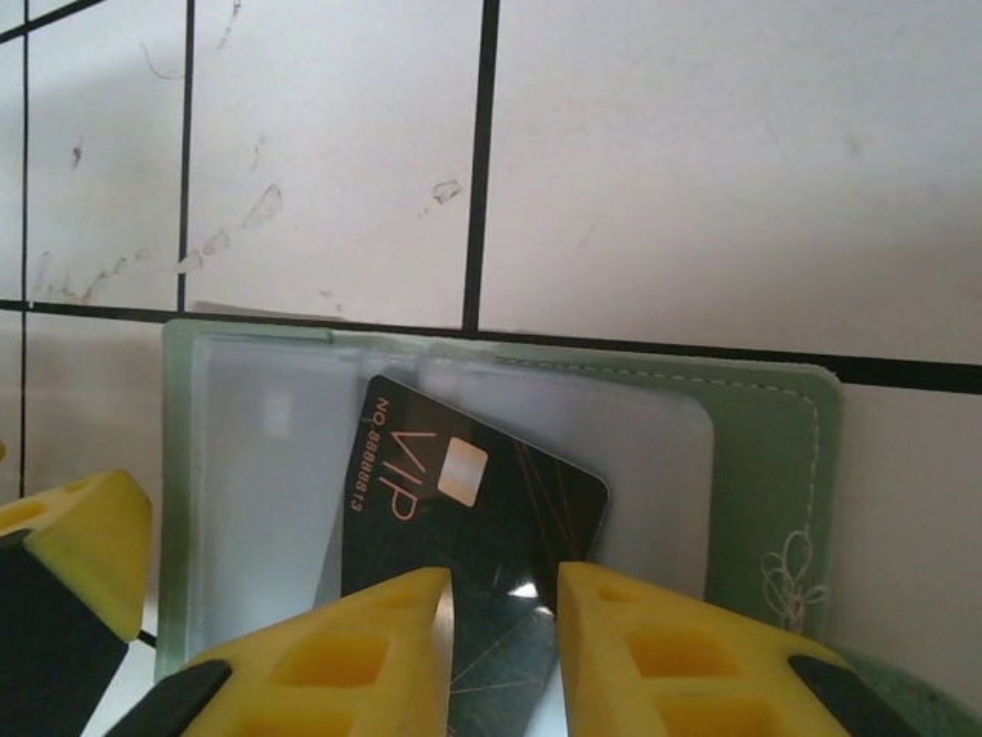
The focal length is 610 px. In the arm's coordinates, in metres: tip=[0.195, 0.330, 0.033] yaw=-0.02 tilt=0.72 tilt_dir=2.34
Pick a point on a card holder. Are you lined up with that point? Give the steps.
Card holder: at (775, 462)
Going straight down, the gripper lands at: (549, 572)
Gap right in the picture: about 0.036 m
Gap up in the picture: about 0.020 m
Picture right, in the arm's axes = (cos(yaw), sin(yaw)) = (cos(-0.02), sin(-0.02)) = (1.000, -0.020)
Picture up, in the arm's axes = (-sin(yaw), cos(yaw)) = (0.020, 1.000)
Move = gap right * picture right + gap up * picture up = 0.036 * (1.000, -0.020) + 0.020 * (0.020, 1.000) = (0.036, 0.019) m
Goal = tip + move = (0.195, 0.330) + (0.036, 0.019) = (0.231, 0.349) m
Length of the move = sqrt(0.036^2 + 0.019^2) = 0.041 m
Lined up (within 0.02 m)? 0.041 >= 0.02, so no
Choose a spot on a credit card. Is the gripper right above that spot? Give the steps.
Credit card: at (477, 508)
Going straight down, the gripper lands at: (549, 572)
Gap right in the picture: about -0.014 m
Gap up in the picture: about 0.010 m
Picture right, in the arm's axes = (cos(yaw), sin(yaw)) = (cos(-0.02), sin(-0.02)) = (1.000, -0.020)
Picture up, in the arm's axes = (-sin(yaw), cos(yaw)) = (0.020, 1.000)
Move = gap right * picture right + gap up * picture up = -0.014 * (1.000, -0.020) + 0.010 * (0.020, 1.000) = (-0.014, 0.010) m
Goal = tip + move = (0.195, 0.330) + (-0.014, 0.010) = (0.181, 0.340) m
Length of the move = sqrt((-0.014)^2 + 0.010^2) = 0.017 m
Lined up (within 0.02 m)? 0.017 < 0.02, so yes
